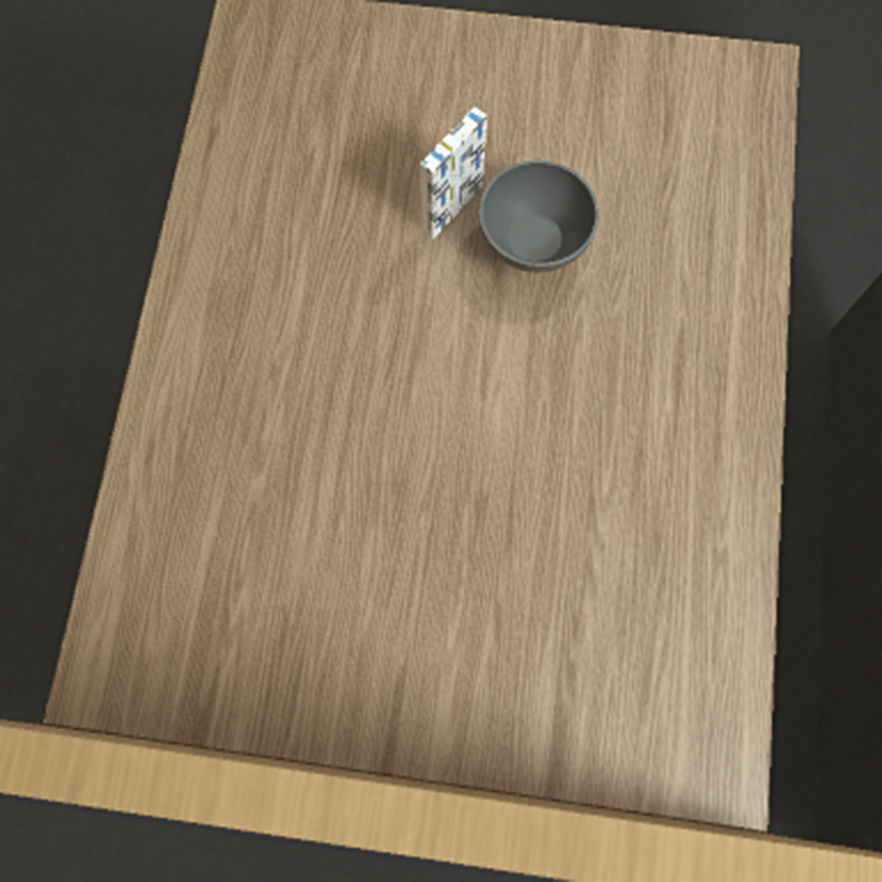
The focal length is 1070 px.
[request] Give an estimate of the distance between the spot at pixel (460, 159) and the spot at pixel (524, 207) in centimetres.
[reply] 10
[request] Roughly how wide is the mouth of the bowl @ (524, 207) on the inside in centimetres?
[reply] 10
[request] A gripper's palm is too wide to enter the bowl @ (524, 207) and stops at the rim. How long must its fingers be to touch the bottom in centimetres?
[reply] 5
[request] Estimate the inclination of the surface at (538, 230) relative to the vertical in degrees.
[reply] 90
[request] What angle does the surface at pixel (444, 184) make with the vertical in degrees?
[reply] 0
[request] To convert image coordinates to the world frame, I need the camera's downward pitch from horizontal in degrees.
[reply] 72
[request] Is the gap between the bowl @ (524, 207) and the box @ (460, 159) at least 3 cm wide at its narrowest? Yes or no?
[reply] no
